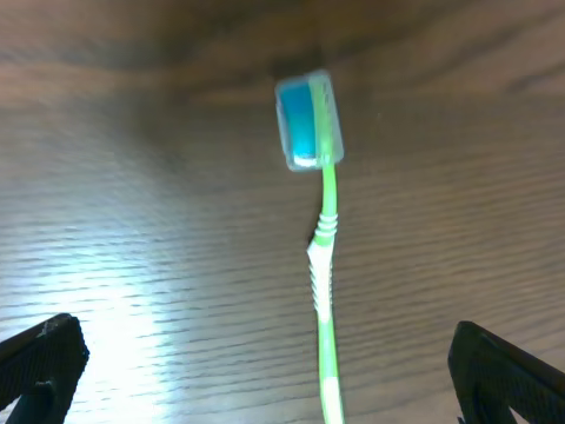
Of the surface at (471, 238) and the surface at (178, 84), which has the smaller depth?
the surface at (178, 84)
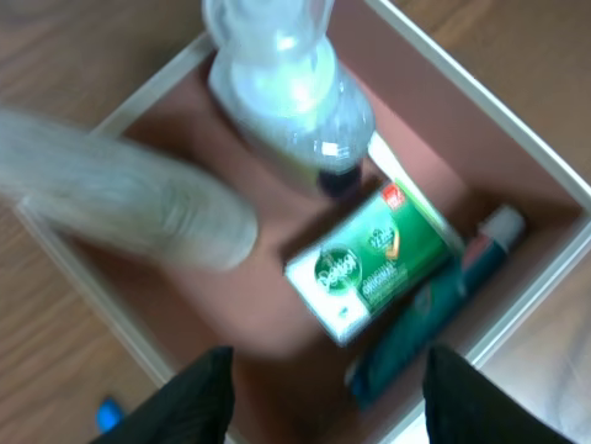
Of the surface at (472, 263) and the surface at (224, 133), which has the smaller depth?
the surface at (472, 263)
